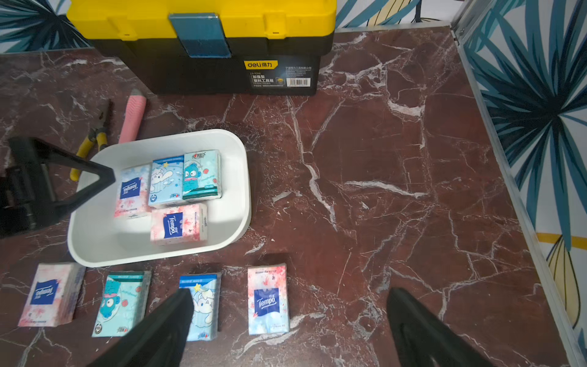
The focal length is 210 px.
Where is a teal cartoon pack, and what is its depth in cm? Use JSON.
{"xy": [200, 162], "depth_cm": 33.2}
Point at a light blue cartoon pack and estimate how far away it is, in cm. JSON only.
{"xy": [202, 284], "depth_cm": 28.3}
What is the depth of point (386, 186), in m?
0.339
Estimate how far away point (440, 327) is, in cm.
6.8
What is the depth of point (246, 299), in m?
0.299
